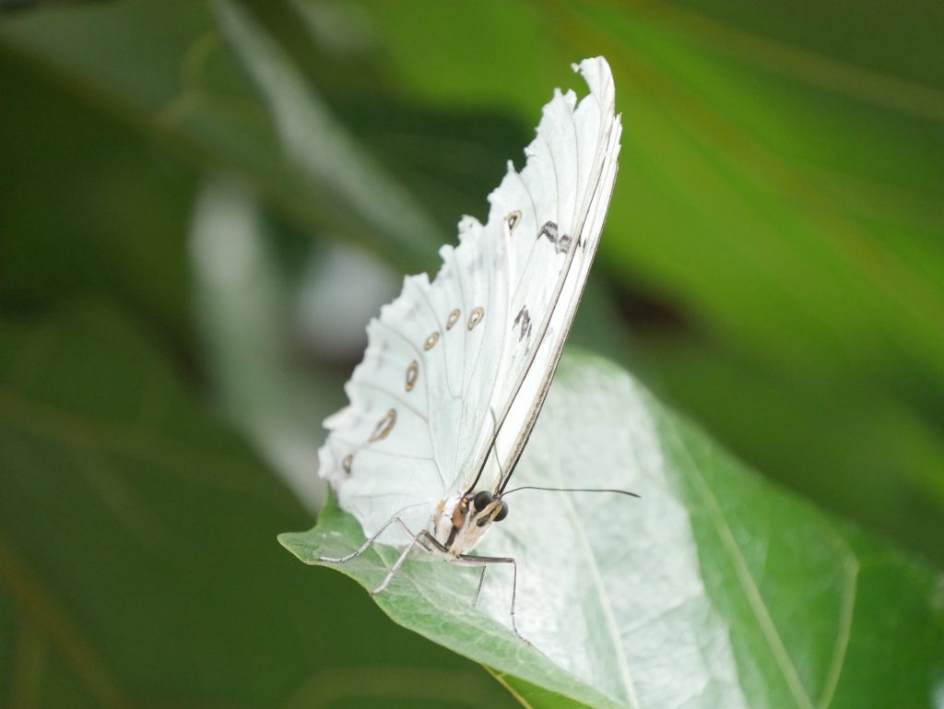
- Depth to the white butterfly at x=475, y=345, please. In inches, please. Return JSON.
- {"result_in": 7.7}
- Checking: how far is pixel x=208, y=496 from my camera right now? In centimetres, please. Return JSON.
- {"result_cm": 25.8}
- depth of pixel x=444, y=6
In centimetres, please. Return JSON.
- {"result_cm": 25.4}
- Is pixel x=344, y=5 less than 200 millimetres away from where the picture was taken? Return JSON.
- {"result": false}
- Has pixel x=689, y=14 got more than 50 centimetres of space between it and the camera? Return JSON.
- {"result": false}
